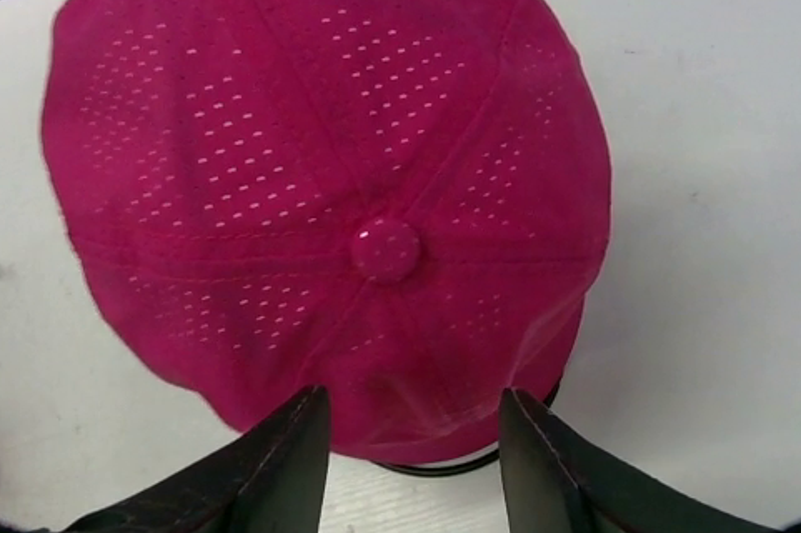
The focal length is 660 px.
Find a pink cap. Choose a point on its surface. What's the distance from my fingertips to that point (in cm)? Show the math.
Where the fingertips would meet: at (401, 392), depth ~ 14.9 cm
Pink cap: at (327, 157), depth ~ 14.4 cm
Ahead = object depth - fingertip depth = 14.4 - 14.9 = -0.5 cm
Right of the fingertips ~ -1.6 cm
Down from the fingertips ~ -5.2 cm
Total distance = sqrt(ahead**2 + right**2 + down**2) = sqrt((-0.5)**2 + (-1.6)**2 + (-5.2)**2) = 5.5 cm
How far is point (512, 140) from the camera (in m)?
0.154
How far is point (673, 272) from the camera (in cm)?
34.9
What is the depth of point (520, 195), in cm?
15.6
